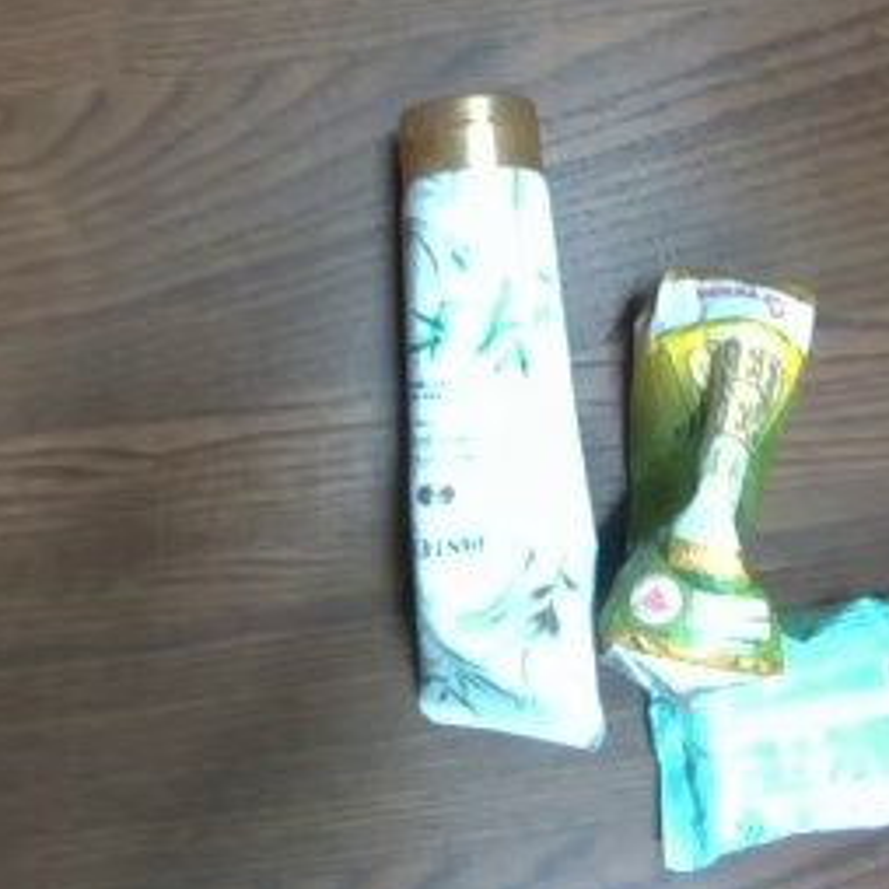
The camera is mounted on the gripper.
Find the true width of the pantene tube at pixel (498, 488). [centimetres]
~5.4 cm
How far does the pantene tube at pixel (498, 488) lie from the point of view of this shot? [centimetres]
~35.9 cm
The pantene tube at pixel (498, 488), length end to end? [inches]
~8.0 in
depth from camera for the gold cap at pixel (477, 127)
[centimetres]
~37.6 cm
